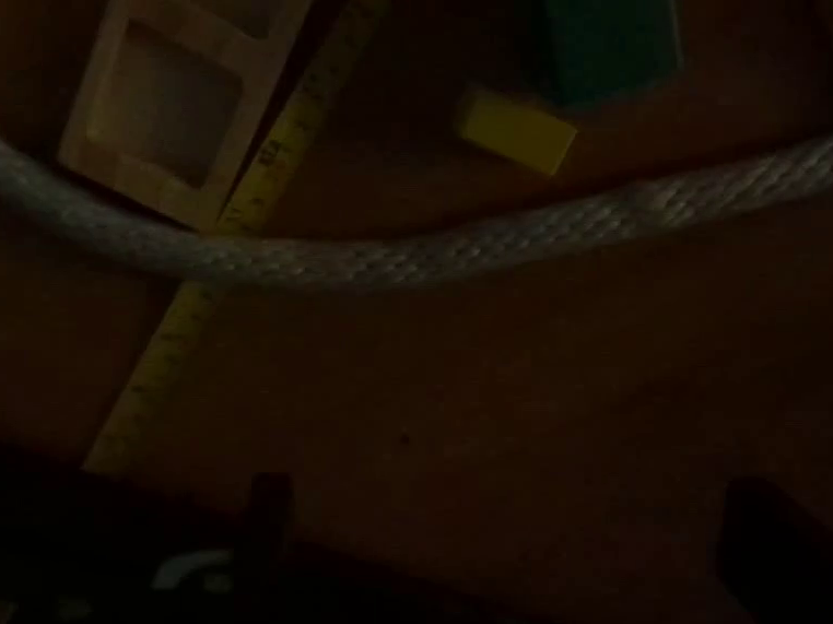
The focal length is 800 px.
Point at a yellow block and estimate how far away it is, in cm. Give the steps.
Location: (516, 132)
Opposite edges: (460, 104), (568, 152)
Apparent size = sqrt((568 - 460)**2 + (152 - 104)**2) = 118 px
Physical size ~ 3.6 cm
Depth = focal length * physical size / apparent size = 800 * 3.6 / 118 = 24.4 cm
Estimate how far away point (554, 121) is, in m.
0.242
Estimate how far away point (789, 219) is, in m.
0.283
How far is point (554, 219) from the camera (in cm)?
27.1
